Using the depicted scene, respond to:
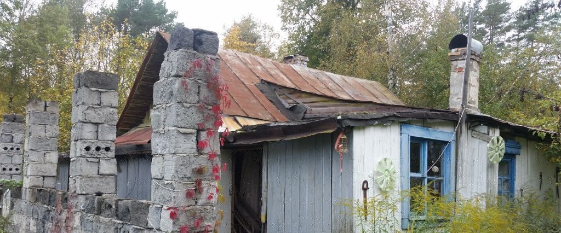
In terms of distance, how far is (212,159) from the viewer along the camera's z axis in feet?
18.3

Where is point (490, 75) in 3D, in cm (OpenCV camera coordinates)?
(733, -142, 1767)

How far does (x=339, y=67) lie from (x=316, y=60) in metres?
4.19

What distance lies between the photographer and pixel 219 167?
5.68m

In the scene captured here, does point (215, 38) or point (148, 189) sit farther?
point (148, 189)

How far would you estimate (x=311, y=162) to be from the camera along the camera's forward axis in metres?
7.97

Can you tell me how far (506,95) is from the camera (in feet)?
55.8

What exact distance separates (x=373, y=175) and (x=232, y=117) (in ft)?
9.93

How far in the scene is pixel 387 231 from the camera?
677 centimetres

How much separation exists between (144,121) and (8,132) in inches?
164

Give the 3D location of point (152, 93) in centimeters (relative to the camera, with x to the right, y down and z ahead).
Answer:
(-307, -56, 1209)

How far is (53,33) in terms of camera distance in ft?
92.7

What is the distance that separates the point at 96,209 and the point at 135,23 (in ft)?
91.7

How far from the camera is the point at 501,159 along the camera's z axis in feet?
31.9

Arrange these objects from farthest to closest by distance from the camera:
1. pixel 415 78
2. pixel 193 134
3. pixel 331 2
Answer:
pixel 331 2 → pixel 415 78 → pixel 193 134

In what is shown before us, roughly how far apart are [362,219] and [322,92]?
583 cm

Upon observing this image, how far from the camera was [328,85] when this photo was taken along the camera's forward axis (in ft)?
44.2

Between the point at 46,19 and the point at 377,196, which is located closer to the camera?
the point at 377,196

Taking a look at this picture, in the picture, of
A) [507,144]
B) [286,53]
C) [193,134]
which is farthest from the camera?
[286,53]

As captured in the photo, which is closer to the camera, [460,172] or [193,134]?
[193,134]

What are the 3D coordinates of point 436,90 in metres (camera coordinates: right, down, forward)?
(6.04, -1.01, 19.58)

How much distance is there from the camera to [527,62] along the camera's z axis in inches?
755

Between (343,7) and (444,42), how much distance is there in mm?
7589
